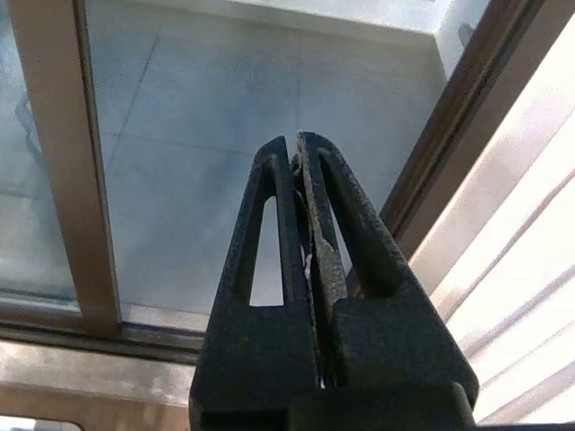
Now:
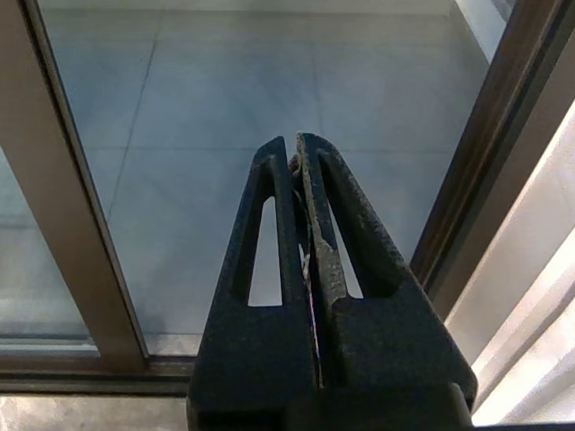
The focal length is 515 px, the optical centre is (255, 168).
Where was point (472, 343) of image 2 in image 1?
hidden
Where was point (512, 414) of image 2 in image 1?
hidden
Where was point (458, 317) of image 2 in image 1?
hidden
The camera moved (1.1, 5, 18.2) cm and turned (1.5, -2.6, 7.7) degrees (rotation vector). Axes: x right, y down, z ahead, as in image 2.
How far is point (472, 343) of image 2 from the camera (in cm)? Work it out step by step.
Same point in image 1: hidden, so can't triangulate
Depth by eye: about 76.1 cm
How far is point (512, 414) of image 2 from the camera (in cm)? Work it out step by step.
Same point in image 1: hidden, so can't triangulate
Depth by eye: about 71.6 cm
